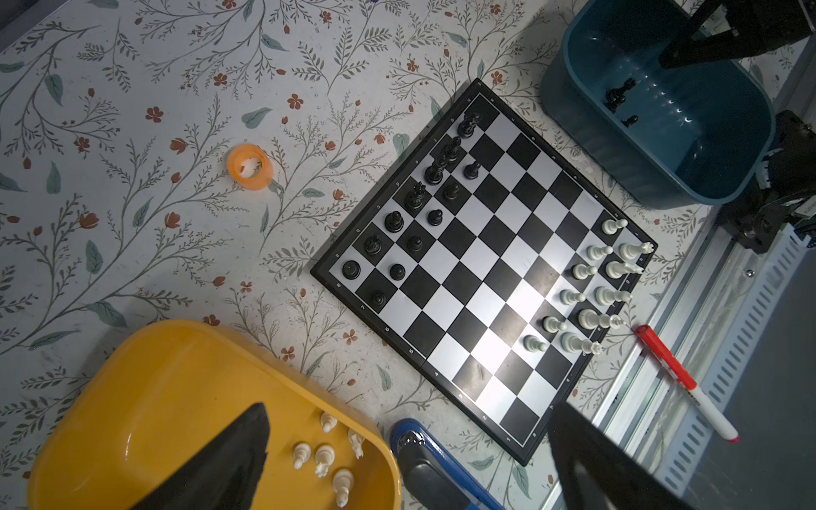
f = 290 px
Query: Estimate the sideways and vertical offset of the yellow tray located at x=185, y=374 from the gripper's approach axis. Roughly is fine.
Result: To line the gripper up with the yellow tray located at x=185, y=374 in its own frame, it should move 21 centimeters to the left and 13 centimeters down.
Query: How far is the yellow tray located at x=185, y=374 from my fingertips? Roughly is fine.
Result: The yellow tray located at x=185, y=374 is located 28 centimeters from the end effector's fingertips.
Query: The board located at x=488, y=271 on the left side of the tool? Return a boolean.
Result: false
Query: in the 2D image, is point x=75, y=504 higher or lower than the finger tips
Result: In the 2D image, point x=75, y=504 appears lower than the finger tips.
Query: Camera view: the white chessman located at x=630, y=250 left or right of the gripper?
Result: Compared with the jaws, the white chessman located at x=630, y=250 is off to the right.
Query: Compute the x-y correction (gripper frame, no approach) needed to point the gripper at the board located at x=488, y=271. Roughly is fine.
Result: In the gripper's own frame, pointing the fingers straight at the board located at x=488, y=271 calls for a shift of 9 centimeters to the right and 6 centimeters down.
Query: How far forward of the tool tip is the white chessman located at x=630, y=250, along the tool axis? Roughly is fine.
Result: The forward distance from the fingertips along the tool axis to the white chessman located at x=630, y=250 is 23 centimeters.
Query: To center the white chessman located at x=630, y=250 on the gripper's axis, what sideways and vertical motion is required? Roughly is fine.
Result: The sideways and vertical offset from the gripper's axis to the white chessman located at x=630, y=250 is 25 centimeters to the right and 5 centimeters down.
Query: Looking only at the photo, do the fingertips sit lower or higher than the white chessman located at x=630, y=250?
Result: In the photo, the fingertips appear lower than the white chessman located at x=630, y=250.
